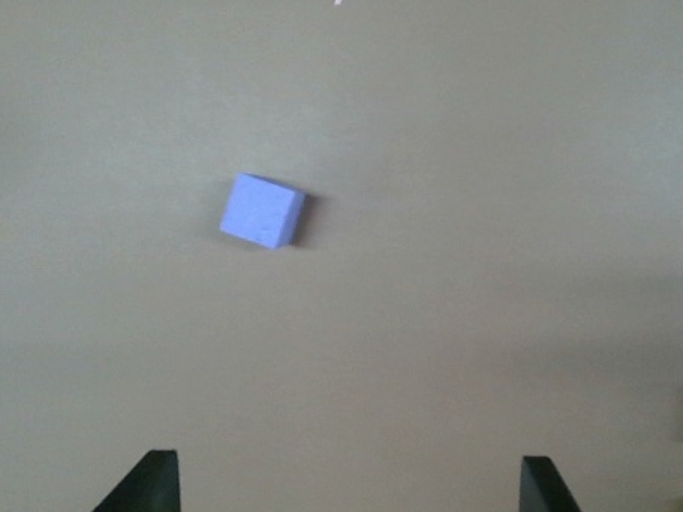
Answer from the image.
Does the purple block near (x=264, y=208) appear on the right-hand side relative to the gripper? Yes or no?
no

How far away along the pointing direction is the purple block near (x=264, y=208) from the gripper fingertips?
Estimated 0.411 m.

